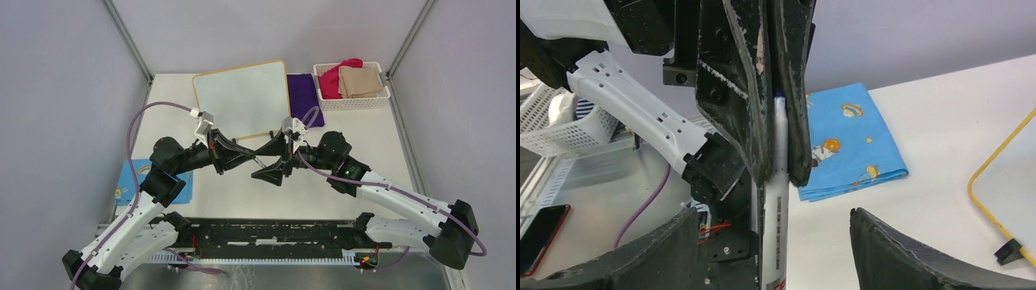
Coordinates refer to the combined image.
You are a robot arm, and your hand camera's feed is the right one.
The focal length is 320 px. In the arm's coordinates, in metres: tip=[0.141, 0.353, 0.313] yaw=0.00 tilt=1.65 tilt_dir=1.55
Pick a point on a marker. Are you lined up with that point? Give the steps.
Marker: pixel (774, 221)
Where the gripper would land if lowered straight down: (774, 213)
Gap right in the image ≈ 0.005 m
Gap up in the image ≈ -0.017 m
Image right, in the arm's axes = (cos(yaw), sin(yaw)) = (cos(0.00), sin(0.00)) = (1.000, 0.000)
Image up, in the arm's axes = (-sin(yaw), cos(yaw)) = (0.000, 1.000)
Move = gap right × image right + gap up × image up = 0.005 × (1.000, 0.000) + (-0.017) × (0.000, 1.000) = (0.005, -0.017) m
Target = tip + move = (0.141, 0.353) + (0.005, -0.017) = (0.146, 0.336) m
Distance to move = √(0.005² + (-0.017)²) = 0.018 m
Lined up (within 0.02 m)? 0.018 < 0.02, so yes
